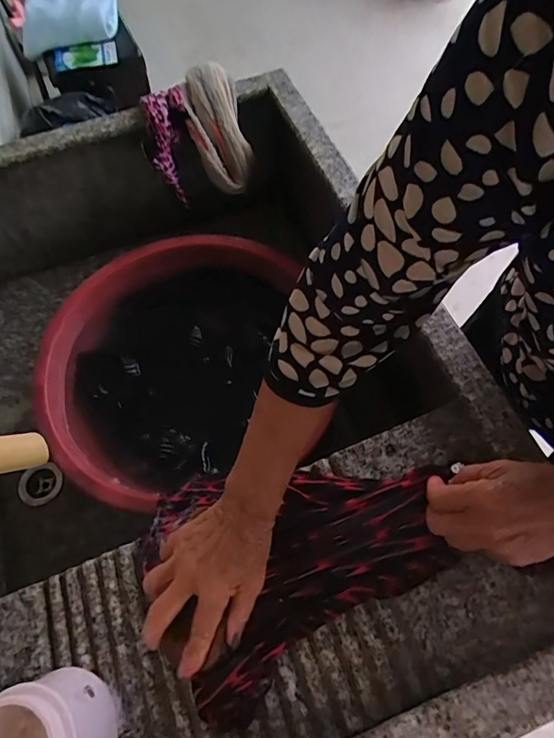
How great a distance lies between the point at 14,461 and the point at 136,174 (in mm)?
556

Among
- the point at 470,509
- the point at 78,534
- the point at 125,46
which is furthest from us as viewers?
the point at 125,46

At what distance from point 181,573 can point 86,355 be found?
1.086ft

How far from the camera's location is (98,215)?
2.429ft

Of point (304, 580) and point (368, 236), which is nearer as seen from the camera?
point (368, 236)

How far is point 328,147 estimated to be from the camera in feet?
1.98

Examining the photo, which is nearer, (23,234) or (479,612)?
(479,612)

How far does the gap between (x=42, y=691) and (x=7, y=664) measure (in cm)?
9.8

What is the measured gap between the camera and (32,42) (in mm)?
1380

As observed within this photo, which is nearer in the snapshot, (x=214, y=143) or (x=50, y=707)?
(x=50, y=707)

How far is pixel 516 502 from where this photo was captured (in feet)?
1.12

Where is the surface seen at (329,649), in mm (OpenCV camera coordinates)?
(45, 241, 397)

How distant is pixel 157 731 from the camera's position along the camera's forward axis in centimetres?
39.7

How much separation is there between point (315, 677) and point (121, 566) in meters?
0.21

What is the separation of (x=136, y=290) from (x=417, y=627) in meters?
0.51

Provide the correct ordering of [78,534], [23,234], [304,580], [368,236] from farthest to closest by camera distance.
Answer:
1. [23,234]
2. [78,534]
3. [304,580]
4. [368,236]

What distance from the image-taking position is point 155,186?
0.73 metres

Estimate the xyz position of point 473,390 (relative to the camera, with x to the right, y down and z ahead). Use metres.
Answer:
(0.185, 0.021, 0.436)

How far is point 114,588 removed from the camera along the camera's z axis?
17.75 inches

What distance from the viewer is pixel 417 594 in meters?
0.40

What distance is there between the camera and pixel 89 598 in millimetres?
451

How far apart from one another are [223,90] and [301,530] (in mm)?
579

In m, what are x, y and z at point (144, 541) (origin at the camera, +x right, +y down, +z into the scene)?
(-0.132, 0.172, 0.461)
